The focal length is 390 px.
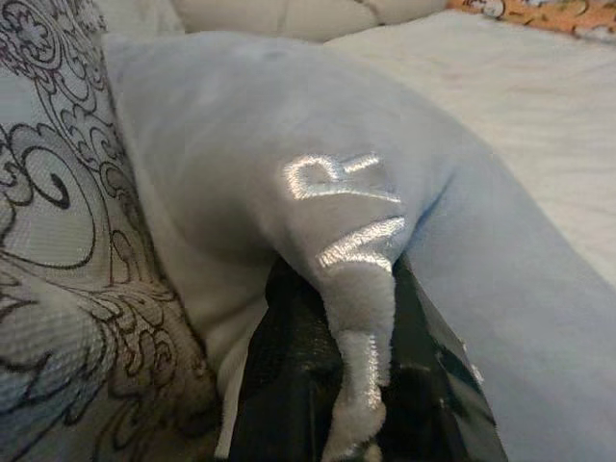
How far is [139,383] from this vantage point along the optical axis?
0.105 m

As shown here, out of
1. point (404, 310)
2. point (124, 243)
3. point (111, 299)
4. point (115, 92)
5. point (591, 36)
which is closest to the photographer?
point (404, 310)

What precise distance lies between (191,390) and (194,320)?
2.2cm

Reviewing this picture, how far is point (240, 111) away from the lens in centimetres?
11.8

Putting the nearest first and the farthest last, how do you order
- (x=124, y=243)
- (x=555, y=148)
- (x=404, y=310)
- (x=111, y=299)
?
(x=404, y=310), (x=111, y=299), (x=124, y=243), (x=555, y=148)

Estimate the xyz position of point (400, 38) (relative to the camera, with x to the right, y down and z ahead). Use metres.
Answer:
(0.208, -0.438, 0.889)

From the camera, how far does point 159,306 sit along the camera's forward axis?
129mm

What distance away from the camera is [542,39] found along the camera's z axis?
0.790 m

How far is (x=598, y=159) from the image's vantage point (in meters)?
0.451

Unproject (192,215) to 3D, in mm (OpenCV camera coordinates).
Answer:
(-35, -5, 121)

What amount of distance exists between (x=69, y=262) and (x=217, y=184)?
0.052 meters

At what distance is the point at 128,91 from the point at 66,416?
0.513 feet

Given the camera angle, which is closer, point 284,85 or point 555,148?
point 284,85

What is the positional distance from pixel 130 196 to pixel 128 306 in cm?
7.1

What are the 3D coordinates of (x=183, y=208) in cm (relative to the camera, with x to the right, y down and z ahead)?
(-4.0, -0.8, 12.8)

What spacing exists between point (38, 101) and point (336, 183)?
0.130 m

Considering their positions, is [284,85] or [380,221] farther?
[284,85]

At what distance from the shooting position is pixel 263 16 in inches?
34.58

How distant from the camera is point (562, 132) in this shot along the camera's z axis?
0.507m

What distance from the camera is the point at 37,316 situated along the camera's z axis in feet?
0.262

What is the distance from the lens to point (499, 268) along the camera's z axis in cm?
11.5

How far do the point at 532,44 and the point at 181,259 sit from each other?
0.892 m

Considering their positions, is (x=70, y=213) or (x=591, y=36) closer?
(x=70, y=213)
